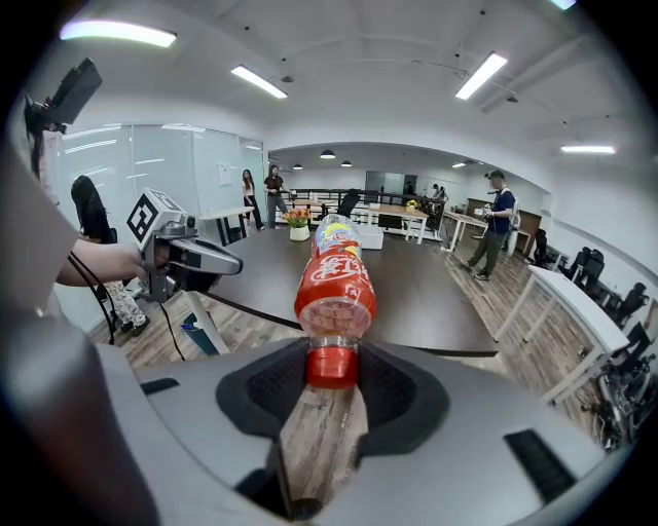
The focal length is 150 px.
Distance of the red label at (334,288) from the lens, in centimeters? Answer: About 11cm
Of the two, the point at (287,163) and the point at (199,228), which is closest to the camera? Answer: The point at (199,228)
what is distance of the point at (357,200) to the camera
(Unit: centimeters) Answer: About 310cm
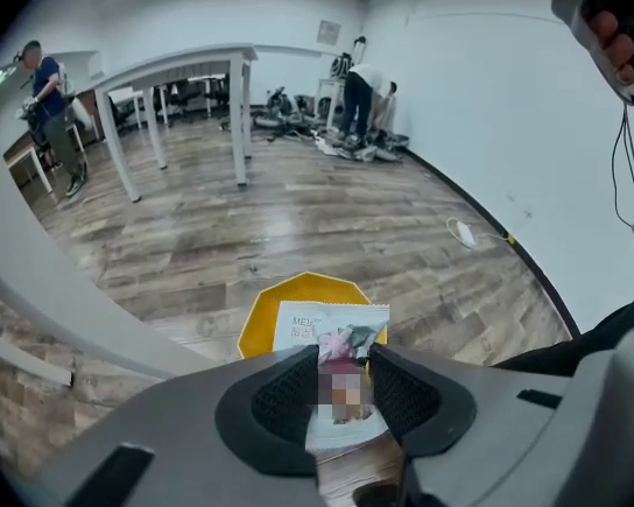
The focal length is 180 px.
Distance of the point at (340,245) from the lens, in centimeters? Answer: About 81cm
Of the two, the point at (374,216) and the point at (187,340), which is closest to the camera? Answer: The point at (187,340)
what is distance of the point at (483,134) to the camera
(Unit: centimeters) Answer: About 112cm
